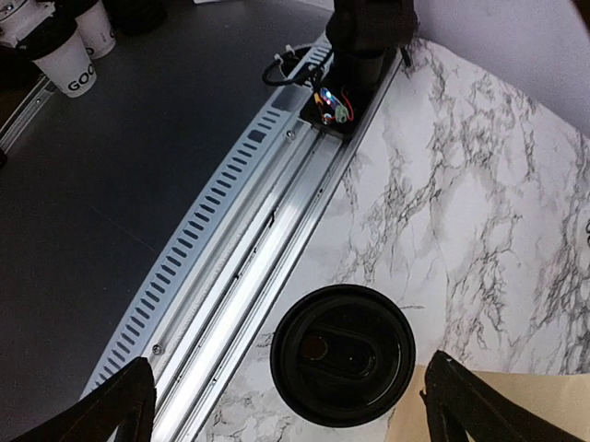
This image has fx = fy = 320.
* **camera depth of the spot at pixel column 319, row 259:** 30.9cm
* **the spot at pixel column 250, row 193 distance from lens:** 33.7cm
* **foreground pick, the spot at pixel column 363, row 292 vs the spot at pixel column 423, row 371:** the spot at pixel column 363, row 292
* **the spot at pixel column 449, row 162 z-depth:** 34.9cm
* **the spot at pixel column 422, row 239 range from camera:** 31.4cm
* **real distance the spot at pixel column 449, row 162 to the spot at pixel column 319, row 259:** 20.2cm
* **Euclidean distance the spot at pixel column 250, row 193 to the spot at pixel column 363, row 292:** 18.9cm
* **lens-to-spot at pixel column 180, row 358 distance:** 27.5cm
